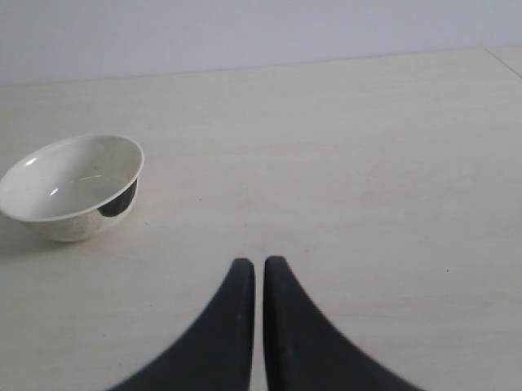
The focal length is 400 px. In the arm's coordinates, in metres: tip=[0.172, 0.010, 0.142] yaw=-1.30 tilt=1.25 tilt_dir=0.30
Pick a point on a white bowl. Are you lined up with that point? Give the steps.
White bowl: at (73, 185)
Going straight down, the gripper lands: below the image
Offset right in the image ≈ -0.200 m
Offset up in the image ≈ 0.244 m
Image right, in the arm's axes = (cos(yaw), sin(yaw)) = (cos(-1.30), sin(-1.30)) = (0.267, -0.964)
Image up, in the arm's axes = (-sin(yaw), cos(yaw)) = (0.964, 0.267)
Move = offset right · image right + offset up · image up = -0.200 · (0.267, -0.964) + 0.244 · (0.964, 0.267) = (0.182, 0.258) m
Goal = tip + move = (0.172, 0.010) + (0.182, 0.258) = (0.354, 0.268) m
Distance to move = √(0.182² + 0.258²) = 0.316 m
Lined up (within 0.02 m)? 0.316 ≥ 0.02, so no
